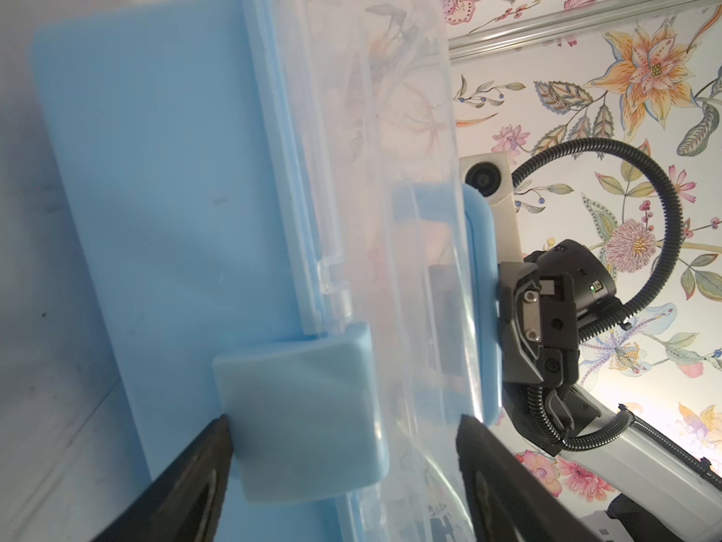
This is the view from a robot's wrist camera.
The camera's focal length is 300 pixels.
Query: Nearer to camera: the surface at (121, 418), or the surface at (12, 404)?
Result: surface at (12, 404)
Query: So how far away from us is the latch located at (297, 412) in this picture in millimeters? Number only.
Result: 92
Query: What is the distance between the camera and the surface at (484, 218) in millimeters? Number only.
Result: 141
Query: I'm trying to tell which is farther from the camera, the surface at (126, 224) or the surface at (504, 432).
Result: surface at (504, 432)
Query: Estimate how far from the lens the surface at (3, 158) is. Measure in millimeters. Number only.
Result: 93
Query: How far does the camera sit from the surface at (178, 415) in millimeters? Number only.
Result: 97
